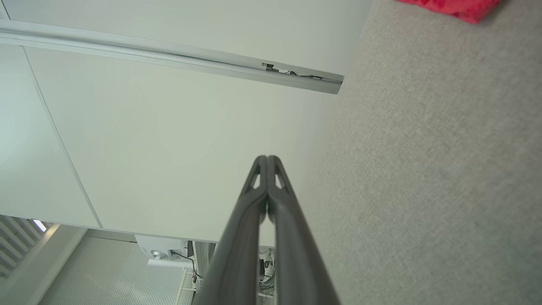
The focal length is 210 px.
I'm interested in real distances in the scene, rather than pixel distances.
[INFO] the spot at pixel (371,36) to the spot at pixel (194,62) dist: 531 mm.
[INFO] the spot at pixel (315,81) to the spot at pixel (211,131) dist: 418 mm.
[INFO] the spot at pixel (477,210) to the spot at pixel (323,103) dist: 619 mm.
[INFO] closer to camera (the spot at pixel (371,36) vs the spot at pixel (315,81)): The spot at pixel (371,36).
[INFO] nearer the camera, the spot at pixel (126,170) or the spot at pixel (194,62): The spot at pixel (194,62).
[INFO] the spot at pixel (477,210) distance from lens: 120 mm.
[INFO] lens-to-spot at pixel (323,103) distance: 706 mm.
[INFO] sensor-to-spot at pixel (211,131) distance: 790 mm.
